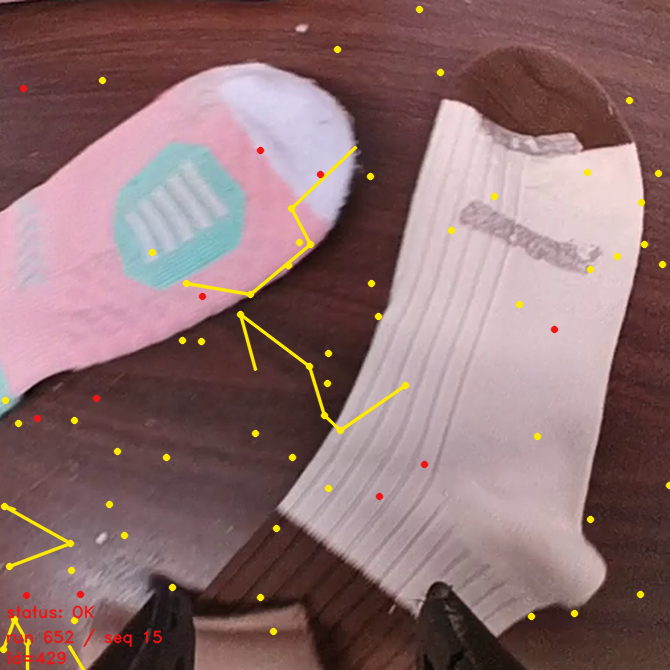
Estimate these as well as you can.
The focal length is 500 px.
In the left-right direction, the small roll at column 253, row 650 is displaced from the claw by 0.014 m left.
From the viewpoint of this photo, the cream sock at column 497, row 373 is 0.140 m away.
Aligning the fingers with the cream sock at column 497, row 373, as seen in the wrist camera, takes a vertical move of 0.022 m up.
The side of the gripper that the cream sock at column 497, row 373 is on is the right.
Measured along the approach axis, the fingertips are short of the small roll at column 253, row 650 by 0.019 m.
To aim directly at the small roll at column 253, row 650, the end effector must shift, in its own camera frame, down.
